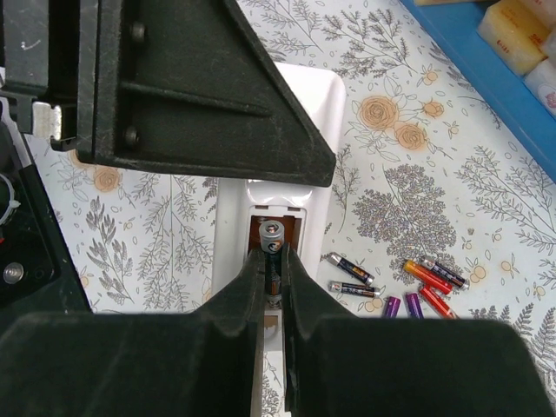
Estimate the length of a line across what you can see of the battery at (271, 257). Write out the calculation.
Physical size ~ 3.8 cm
Edges: (271, 221), (271, 307)
Size in pixels = 307 - 221 = 86 px
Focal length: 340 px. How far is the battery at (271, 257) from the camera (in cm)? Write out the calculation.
Depth = focal length * physical size / size in pixels = 340 * 3.8 / 86 = 15.0 cm
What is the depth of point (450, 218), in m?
0.315
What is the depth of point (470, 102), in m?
0.343
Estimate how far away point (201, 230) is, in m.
0.326
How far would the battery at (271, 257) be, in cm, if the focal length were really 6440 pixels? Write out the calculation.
Depth = focal length * physical size / size in pixels = 6440 * 3.8 / 86 = 284.6 cm
